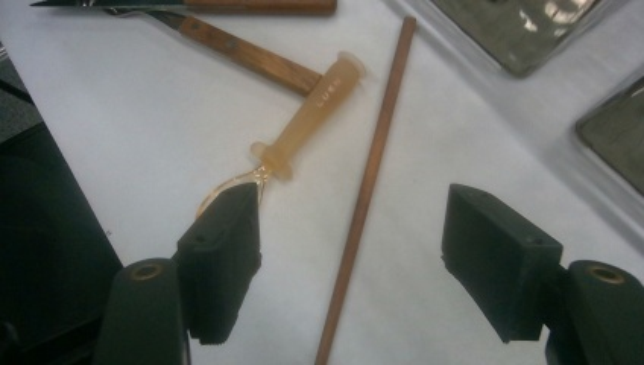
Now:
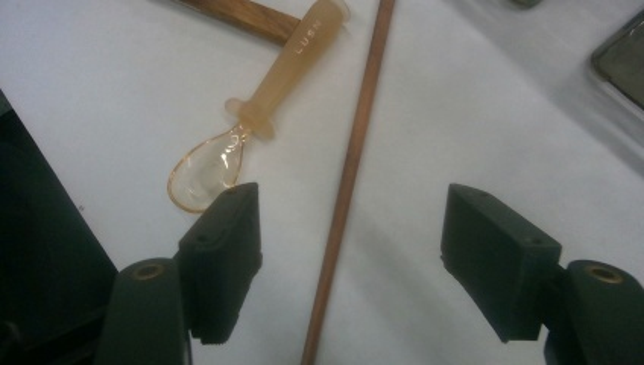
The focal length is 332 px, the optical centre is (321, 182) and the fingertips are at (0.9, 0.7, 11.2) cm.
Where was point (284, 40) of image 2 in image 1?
[307, 92]
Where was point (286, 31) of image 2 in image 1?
[308, 84]
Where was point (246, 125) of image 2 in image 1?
[268, 166]
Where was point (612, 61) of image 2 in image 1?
[593, 131]
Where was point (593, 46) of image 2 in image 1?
[577, 115]
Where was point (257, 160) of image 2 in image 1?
[275, 198]
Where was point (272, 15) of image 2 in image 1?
[297, 70]
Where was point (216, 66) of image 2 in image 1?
[243, 110]
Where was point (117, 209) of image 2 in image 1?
[143, 236]
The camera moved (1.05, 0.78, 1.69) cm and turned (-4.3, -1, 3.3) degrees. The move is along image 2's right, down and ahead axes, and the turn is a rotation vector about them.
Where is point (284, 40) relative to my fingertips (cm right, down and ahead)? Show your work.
In image 1: (307, 92)
Lens distortion: small
Without the rotation = (307, 92) rotated by (4.3, 1, -3.3) degrees = (307, 66)
Shift in y = 66 − 40 = 26 px
Pixels from centre = 66 − 182 = -116 px
Depth = (focal length × move down − pixels from centre × move ahead) / shift = (332 × 0.78 − (-116) × 1.69) / 26 = (258.96 − (-196.04)) / 26 = 455 / 26 = 17.5 cm
Right of the camera = (x − centre x) × depth / focal length = (284 − 321) × 17.5 / 332 = -2.0 cm
Down from the camera = (y − centre y) × depth / focal length = (40 − 182) × 17.5 / 332 = -7.5 cm
From the fingertips = (right, down, depth) − fingertips = (-2.0, -7.5, 17.5) − (0.9, 0.7, 11.2) = (-2.9, -8.2, 6.3) cm
If I closed now, would that point be between the fingertips? no
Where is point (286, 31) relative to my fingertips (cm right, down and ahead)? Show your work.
In image 1: (308, 84)
Lens distortion: small
Without the rotation = (308, 84) rotated by (4.3, 1, -3.3) degrees = (307, 57)
Shift in y = 57 − 31 = 26 px
Pixels from centre = 57 − 182 = -125 px
Depth = (focal length × move down − pixels from centre × move ahead) / shift = (332 × 0.78 − (-125) × 1.69) / 26 = (258.96 − (-211.25)) / 26 = 470.21 / 26 = 18.1 cm
Right of the camera = (x − centre x) × depth / focal length = (286 − 321) × 18.1 / 332 = -1.9 cm
Down from the camera = (y − centre y) × depth / focal length = (31 − 182) × 18.1 / 332 = -8.2 cm
From the fingertips = (right, down, depth) − fingertips = (-1.9, -8.2, 18.1) − (0.9, 0.7, 11.2) = (-2.8, -8.9, 6.9) cm
If I closed now, would that point be between the fingertips? no
